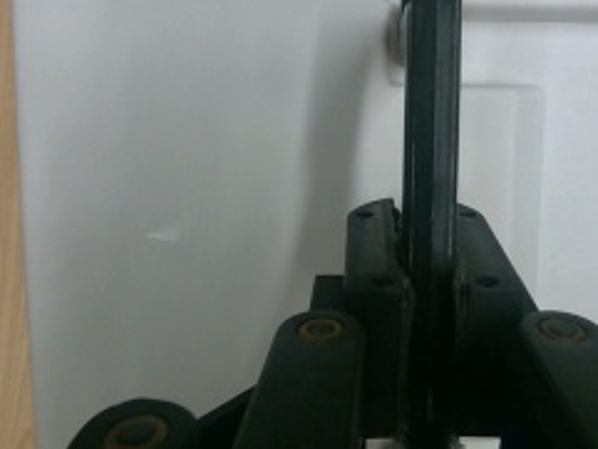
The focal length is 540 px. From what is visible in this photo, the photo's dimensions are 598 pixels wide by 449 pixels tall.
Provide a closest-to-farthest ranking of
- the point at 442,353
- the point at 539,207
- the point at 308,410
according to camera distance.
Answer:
the point at 308,410, the point at 442,353, the point at 539,207

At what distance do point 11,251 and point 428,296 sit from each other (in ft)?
1.059

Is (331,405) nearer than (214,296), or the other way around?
(331,405)

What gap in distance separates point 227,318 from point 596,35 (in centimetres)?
14.8

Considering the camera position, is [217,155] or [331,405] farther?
[217,155]

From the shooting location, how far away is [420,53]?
0.264 feet

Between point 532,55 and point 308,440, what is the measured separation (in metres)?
0.150

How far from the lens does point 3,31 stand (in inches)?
13.06

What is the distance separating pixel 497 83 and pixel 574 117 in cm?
2.7

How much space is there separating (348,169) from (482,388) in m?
0.102

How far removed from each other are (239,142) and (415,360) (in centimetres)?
10.9

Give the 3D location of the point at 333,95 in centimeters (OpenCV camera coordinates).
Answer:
(1.1, -4.0, 16.9)

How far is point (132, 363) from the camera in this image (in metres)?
0.179

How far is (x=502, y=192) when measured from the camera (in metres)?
0.165

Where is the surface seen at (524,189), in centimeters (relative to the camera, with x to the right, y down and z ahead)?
(7.2, -1.1, 16.5)

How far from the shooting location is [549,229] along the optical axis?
6.49 inches

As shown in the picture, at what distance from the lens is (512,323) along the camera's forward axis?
2.99 inches

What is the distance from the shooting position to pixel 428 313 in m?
0.082

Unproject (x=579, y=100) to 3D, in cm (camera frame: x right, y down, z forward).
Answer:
(8.9, -3.9, 16.2)

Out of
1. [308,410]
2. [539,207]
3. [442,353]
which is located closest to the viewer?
[308,410]

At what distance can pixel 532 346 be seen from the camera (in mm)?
68

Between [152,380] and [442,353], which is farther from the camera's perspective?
[152,380]

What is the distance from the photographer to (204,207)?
0.175 m
